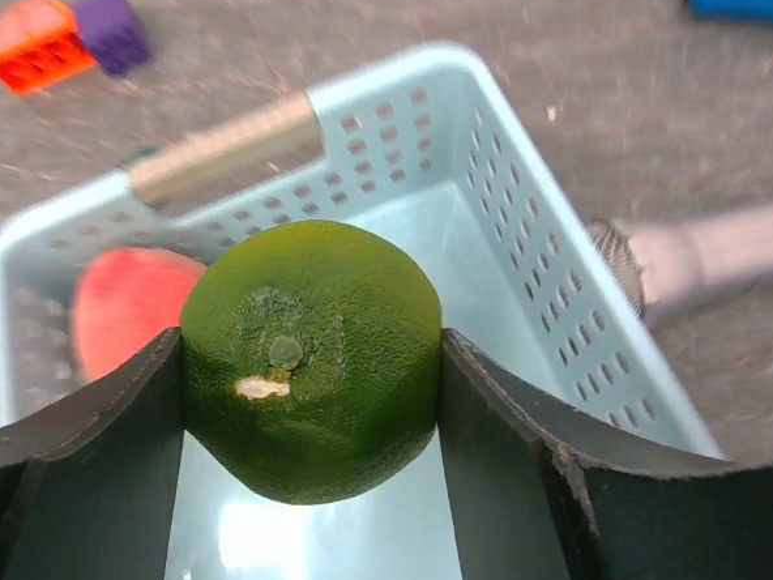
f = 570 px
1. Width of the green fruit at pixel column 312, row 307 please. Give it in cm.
5.8 cm.
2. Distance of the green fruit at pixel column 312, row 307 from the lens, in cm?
12.4 cm.
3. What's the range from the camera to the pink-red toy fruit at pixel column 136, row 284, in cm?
22.2 cm.
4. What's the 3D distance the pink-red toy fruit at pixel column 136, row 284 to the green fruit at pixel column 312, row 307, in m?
0.120 m.
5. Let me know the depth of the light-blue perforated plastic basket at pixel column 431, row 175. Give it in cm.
27.3 cm.
